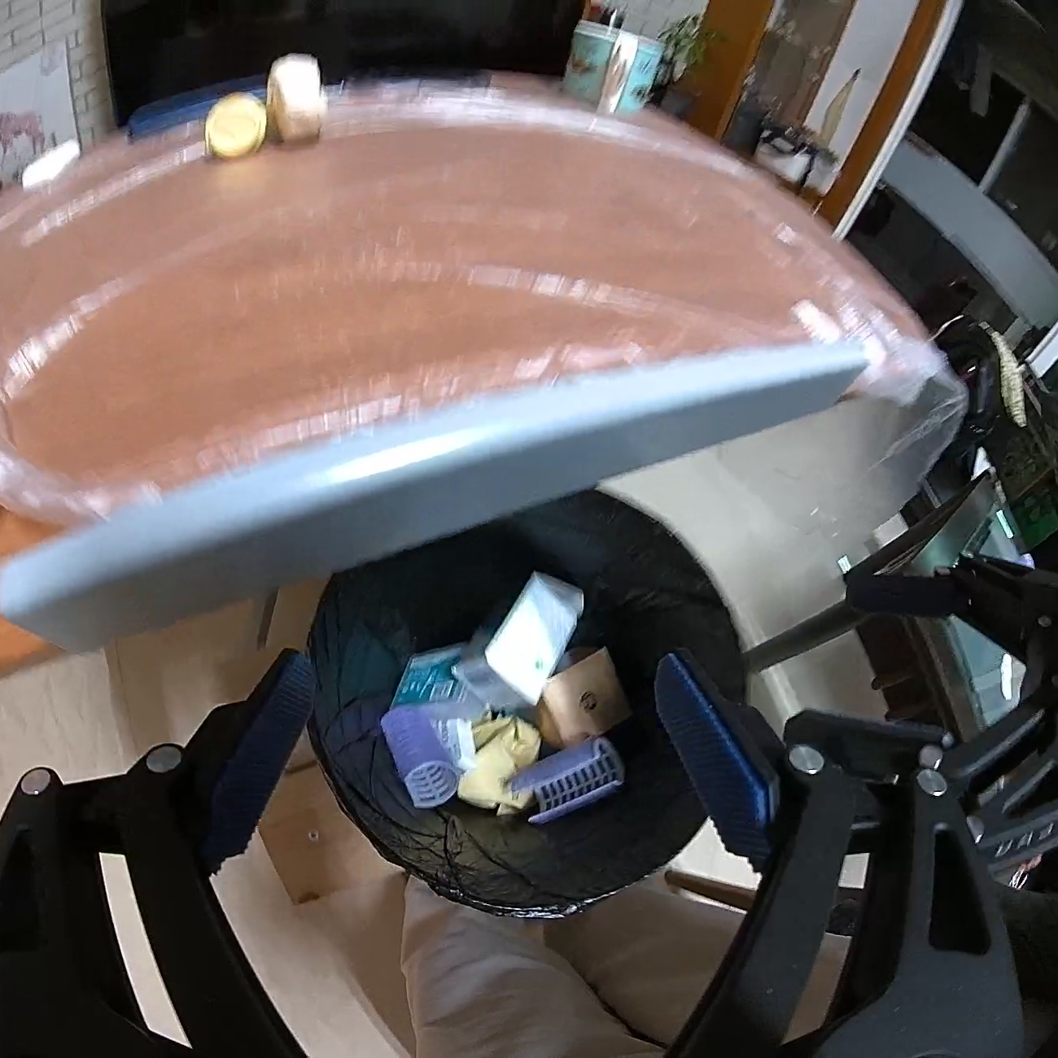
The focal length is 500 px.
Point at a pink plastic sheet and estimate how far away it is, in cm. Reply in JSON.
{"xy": [323, 285], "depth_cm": 14.7}
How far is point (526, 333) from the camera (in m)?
0.147
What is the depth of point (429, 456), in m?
0.099
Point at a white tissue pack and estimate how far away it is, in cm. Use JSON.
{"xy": [535, 640], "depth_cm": 32.0}
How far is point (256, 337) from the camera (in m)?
0.133
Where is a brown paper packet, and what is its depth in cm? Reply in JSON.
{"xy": [585, 704], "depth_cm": 33.7}
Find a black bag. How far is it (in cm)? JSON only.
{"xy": [356, 651], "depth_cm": 28.6}
